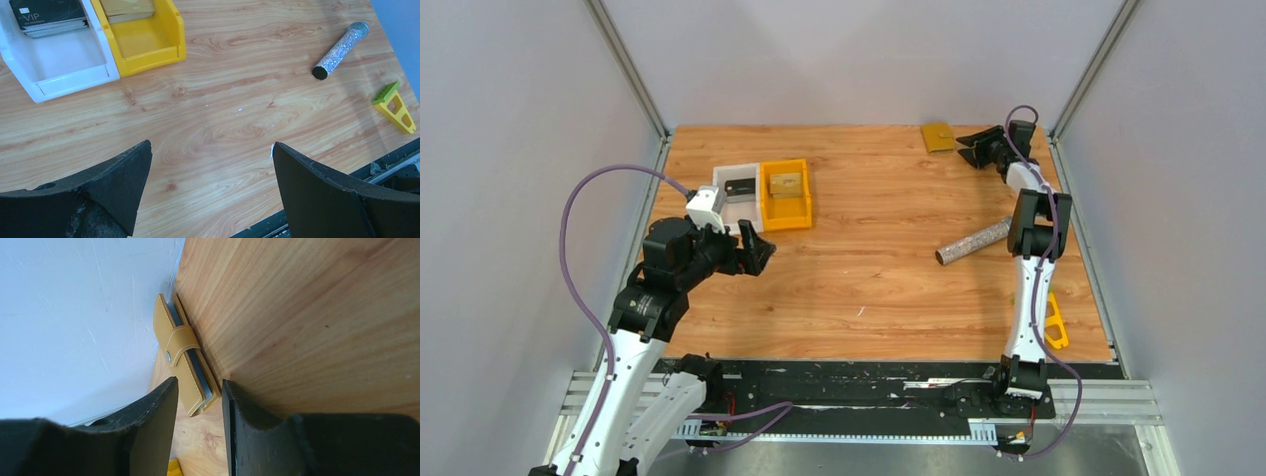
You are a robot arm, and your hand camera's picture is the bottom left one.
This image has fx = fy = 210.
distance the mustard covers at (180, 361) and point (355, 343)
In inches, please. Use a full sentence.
The 3D distance between the mustard covers at (180, 361) and point (355, 343) comes to 5.1 inches.
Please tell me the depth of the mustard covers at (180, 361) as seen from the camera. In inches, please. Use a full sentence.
The distance from the camera to the mustard covers at (180, 361) is 6.9 inches.
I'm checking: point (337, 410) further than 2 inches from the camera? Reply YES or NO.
YES
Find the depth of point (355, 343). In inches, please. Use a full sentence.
The distance from the camera to point (355, 343) is 2.6 inches.
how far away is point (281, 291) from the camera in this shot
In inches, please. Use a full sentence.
From the lens, point (281, 291) is about 3.4 inches away.
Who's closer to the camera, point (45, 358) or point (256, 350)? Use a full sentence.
The nearer to the camera, of point (45, 358) and point (256, 350), is point (256, 350).
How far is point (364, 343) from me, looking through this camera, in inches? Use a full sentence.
The z-distance from the camera to point (364, 343) is 2.5 inches.
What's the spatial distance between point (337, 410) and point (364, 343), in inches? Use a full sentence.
Taking depth into account, point (337, 410) and point (364, 343) are 1.1 inches apart.
